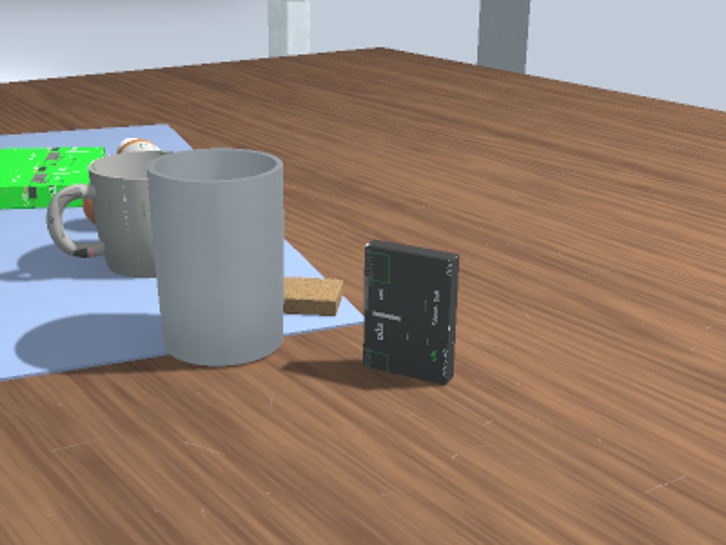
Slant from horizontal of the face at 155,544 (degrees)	0 deg
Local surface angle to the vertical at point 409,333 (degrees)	0 deg
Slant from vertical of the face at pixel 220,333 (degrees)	2 deg
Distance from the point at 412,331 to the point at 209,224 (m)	0.122 m
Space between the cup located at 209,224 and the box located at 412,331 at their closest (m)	0.051 m
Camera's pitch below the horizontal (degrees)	21 deg
